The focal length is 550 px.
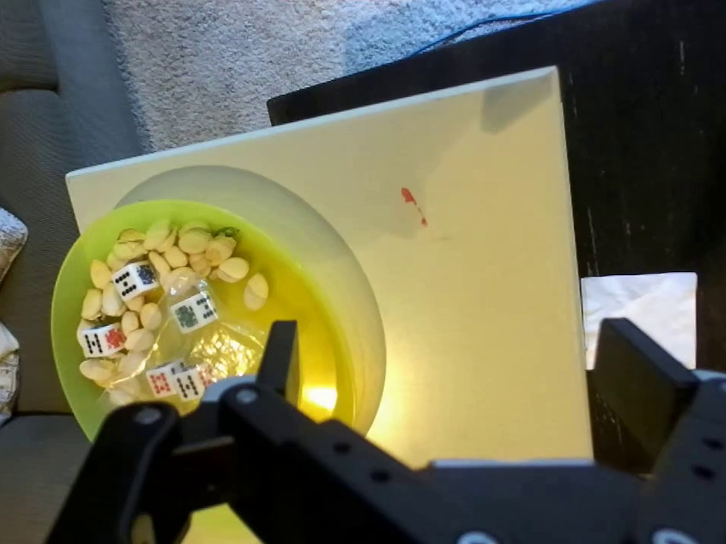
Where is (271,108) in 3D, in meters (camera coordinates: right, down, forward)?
(-0.179, -0.318, 1.073)

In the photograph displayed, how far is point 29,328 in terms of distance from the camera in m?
1.503

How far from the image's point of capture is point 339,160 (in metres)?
0.258

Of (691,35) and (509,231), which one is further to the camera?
(691,35)

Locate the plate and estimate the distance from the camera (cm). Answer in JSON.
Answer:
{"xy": [321, 324], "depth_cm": 27.5}

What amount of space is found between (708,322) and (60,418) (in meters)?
1.563

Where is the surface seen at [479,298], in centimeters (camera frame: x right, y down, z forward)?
(5.3, 1.2, 25.2)

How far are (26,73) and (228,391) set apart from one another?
1.558 meters

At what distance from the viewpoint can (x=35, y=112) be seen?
135.7 cm

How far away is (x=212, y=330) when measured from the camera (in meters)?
0.284

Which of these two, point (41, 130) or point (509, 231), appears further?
point (41, 130)

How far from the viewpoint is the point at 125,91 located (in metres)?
1.633

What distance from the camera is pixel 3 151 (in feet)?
4.441

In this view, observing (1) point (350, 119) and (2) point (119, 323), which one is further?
(2) point (119, 323)

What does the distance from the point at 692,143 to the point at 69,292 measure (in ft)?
2.922

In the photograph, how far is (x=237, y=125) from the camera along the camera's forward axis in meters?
1.561

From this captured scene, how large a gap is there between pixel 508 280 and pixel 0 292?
1645 millimetres

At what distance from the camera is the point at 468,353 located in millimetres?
262
